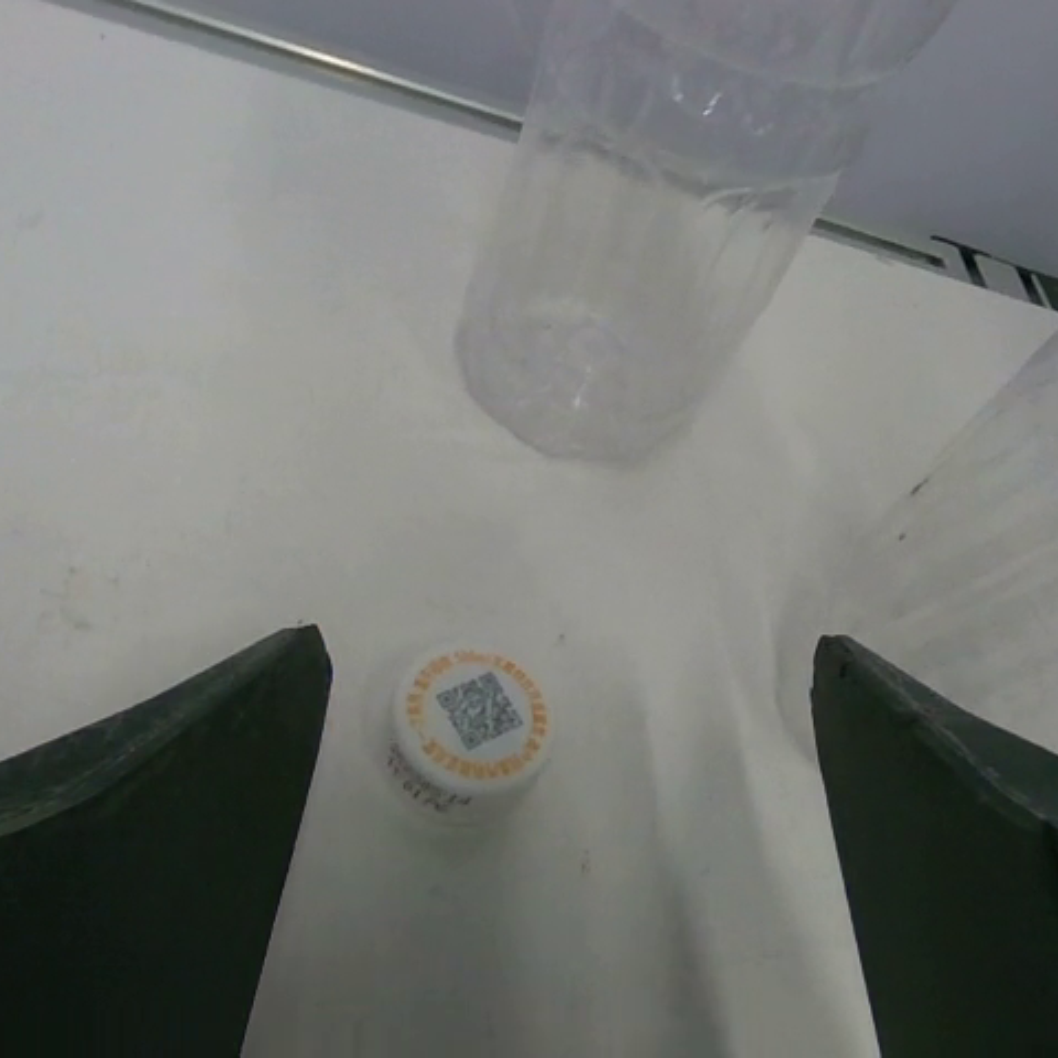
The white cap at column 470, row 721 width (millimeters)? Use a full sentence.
The span of the white cap at column 470, row 721 from edge to edge is 27 mm.
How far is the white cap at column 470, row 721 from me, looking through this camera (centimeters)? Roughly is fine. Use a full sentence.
From the viewpoint of this photo, the white cap at column 470, row 721 is 16 cm away.
